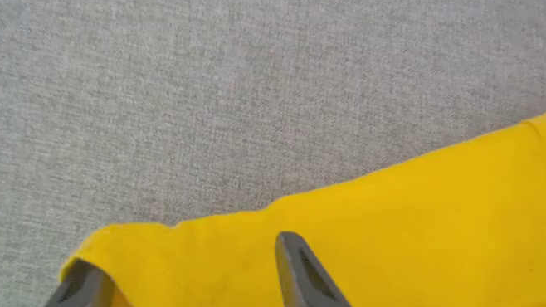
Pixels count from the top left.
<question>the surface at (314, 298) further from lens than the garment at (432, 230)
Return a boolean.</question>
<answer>false</answer>
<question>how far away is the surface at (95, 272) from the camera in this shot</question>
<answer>8.3cm</answer>
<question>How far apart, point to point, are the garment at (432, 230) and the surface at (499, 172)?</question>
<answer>3.0cm</answer>
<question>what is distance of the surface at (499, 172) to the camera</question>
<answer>13.7cm</answer>
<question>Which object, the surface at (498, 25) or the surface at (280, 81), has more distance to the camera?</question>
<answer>the surface at (498, 25)</answer>
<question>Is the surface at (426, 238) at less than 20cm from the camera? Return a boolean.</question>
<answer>true</answer>
